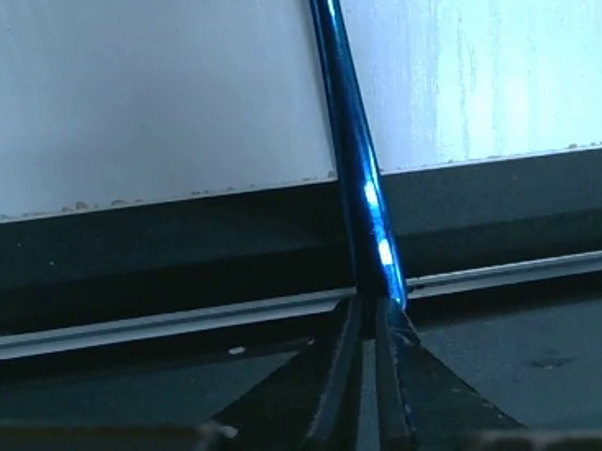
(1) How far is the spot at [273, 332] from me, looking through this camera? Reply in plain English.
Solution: The spot at [273, 332] sits about 15.2 centimeters away.
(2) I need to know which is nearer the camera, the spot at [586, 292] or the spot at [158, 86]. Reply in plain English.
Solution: It's the spot at [158, 86].
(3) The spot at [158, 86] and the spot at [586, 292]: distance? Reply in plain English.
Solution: It's about 10.9 centimeters.
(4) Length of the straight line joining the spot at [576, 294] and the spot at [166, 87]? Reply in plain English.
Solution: My estimate is 10.6 centimeters.
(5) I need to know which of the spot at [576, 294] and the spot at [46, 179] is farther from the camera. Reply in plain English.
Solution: The spot at [576, 294], by depth.
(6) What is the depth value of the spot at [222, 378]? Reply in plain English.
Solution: Close to 14.9 centimeters.
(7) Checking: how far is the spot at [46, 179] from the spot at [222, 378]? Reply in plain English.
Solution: About 5.7 centimeters, straight-line.
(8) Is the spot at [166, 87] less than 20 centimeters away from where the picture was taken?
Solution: Yep.
